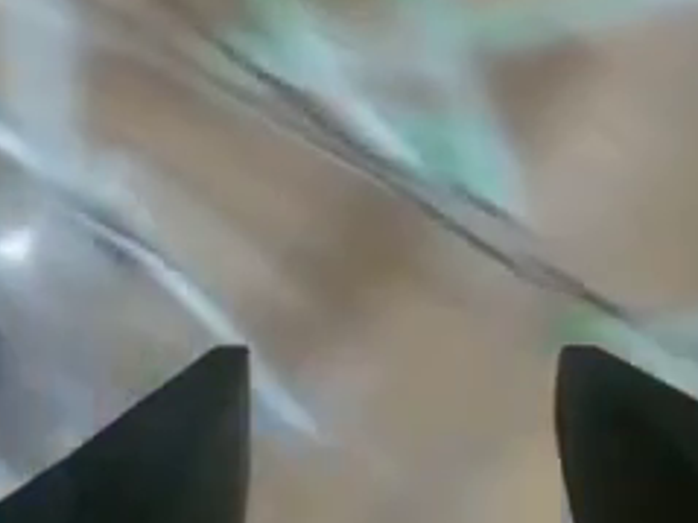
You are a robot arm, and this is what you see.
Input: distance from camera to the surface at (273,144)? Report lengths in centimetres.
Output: 30.2
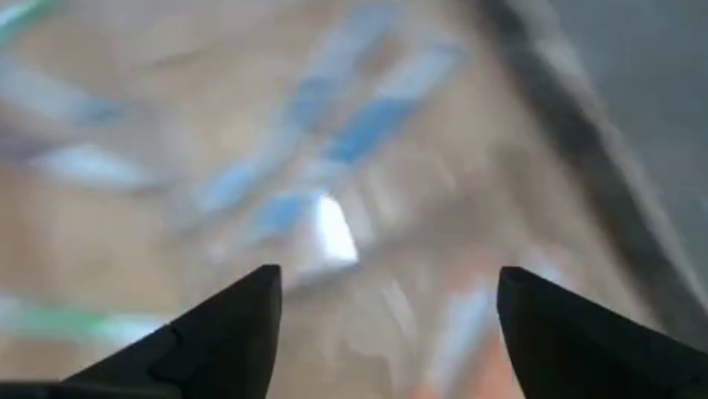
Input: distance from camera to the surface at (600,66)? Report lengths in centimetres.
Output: 35.6
